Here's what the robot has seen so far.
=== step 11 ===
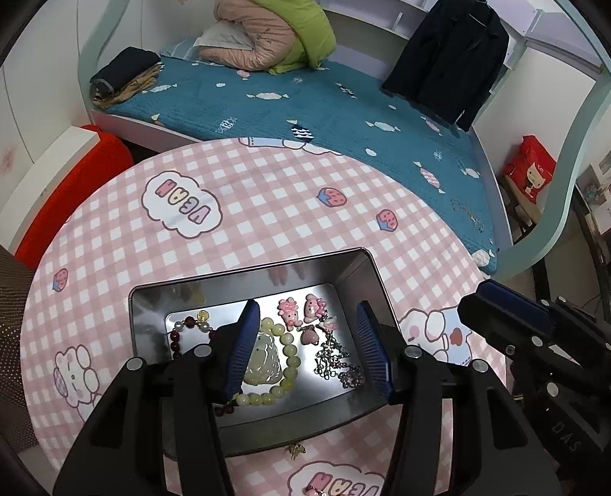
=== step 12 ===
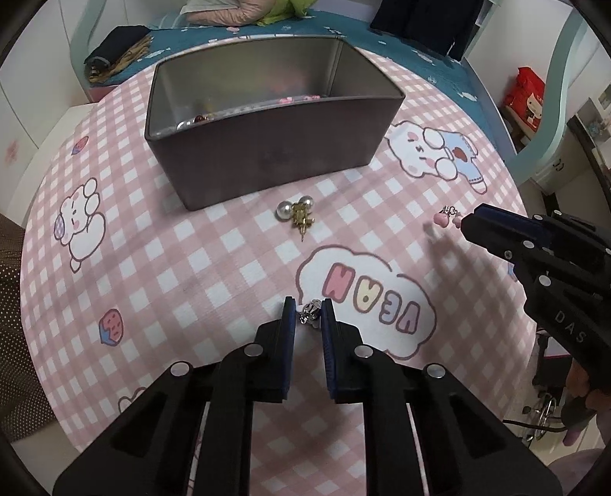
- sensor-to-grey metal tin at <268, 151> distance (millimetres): 117
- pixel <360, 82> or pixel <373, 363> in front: pixel <373, 363>
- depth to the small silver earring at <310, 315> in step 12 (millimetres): 128
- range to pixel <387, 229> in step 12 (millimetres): 155
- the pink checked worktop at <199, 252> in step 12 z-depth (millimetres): 134
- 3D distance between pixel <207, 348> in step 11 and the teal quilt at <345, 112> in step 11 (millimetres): 1021
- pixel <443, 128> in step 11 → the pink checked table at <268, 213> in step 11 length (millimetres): 1367
